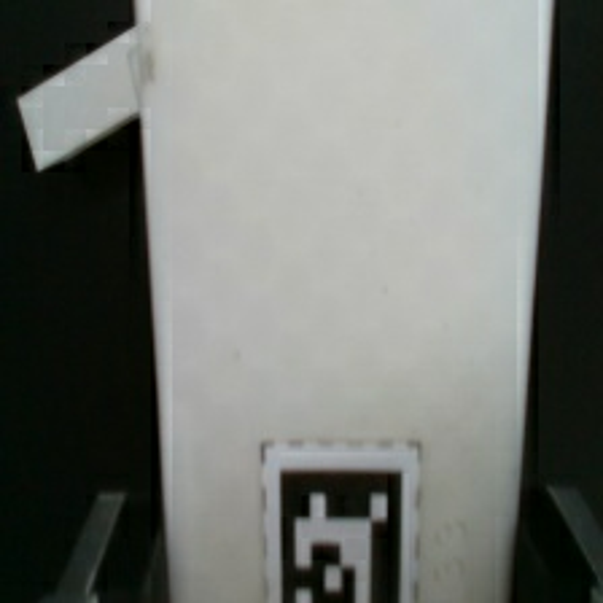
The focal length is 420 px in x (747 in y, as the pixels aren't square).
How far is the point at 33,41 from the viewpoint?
222 millimetres

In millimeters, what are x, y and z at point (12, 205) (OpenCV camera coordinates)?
(-163, -28, 236)

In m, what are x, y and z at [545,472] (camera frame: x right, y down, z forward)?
(0.146, 0.060, 0.260)

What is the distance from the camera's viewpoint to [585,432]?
0.26 m

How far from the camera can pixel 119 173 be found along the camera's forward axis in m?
0.23

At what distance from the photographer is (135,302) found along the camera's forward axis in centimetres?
24.5

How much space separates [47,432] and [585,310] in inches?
12.57

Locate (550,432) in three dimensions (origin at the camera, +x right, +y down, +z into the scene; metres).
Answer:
(0.147, 0.046, 0.256)

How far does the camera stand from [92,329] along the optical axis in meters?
0.25

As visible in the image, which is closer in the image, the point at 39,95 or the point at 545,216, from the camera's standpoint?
the point at 39,95

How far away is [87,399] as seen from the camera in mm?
255

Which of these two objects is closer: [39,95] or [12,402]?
[39,95]

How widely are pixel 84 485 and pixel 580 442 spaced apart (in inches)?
11.90

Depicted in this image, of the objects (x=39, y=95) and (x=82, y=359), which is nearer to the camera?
(x=39, y=95)

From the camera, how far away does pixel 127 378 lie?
25.2cm

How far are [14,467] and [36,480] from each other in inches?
0.54

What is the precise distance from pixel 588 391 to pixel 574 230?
57 millimetres

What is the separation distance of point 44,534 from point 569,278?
0.33 meters

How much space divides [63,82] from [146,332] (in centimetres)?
8.7

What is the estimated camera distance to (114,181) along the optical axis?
0.766 feet

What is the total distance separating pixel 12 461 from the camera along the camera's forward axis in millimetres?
261
